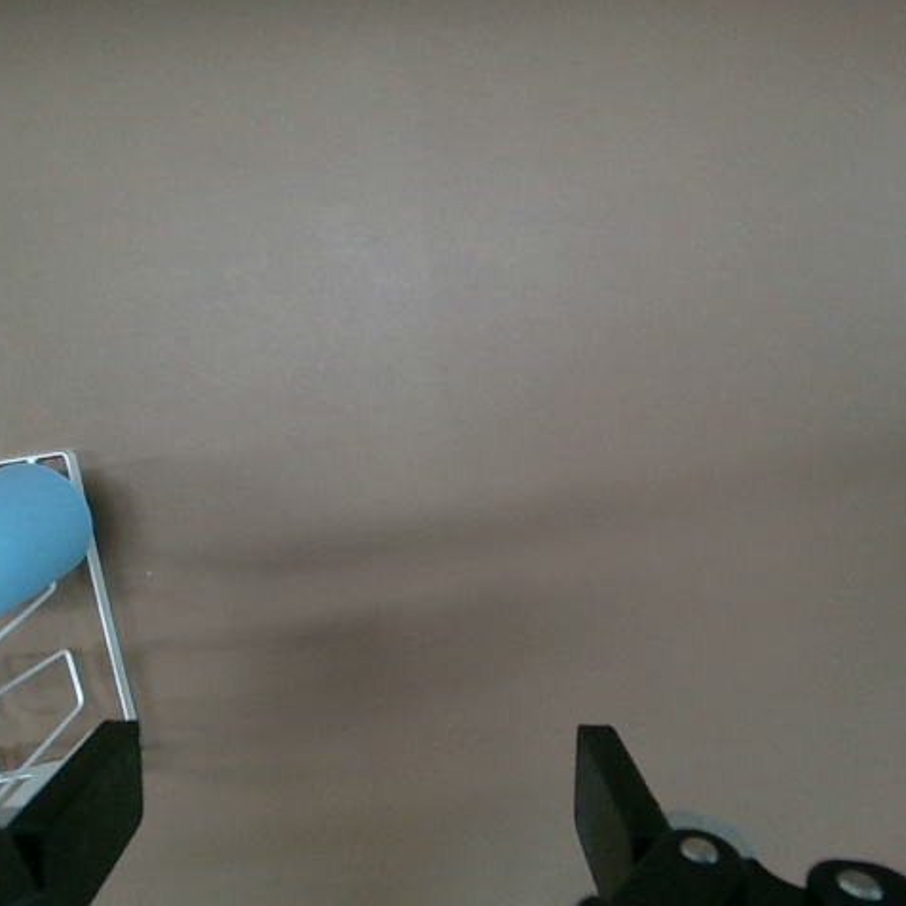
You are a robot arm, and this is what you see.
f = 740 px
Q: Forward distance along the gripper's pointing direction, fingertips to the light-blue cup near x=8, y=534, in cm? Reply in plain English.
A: Still 23.5 cm.
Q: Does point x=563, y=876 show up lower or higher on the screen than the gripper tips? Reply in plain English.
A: Point x=563, y=876 is lower in the image.
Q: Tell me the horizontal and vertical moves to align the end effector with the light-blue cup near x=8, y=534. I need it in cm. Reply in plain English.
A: 20.8 cm left and 0.0 cm up, then it's aligned.
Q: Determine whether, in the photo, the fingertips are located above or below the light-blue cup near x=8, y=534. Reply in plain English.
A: In the photo, the fingertips are below the light-blue cup near x=8, y=534.
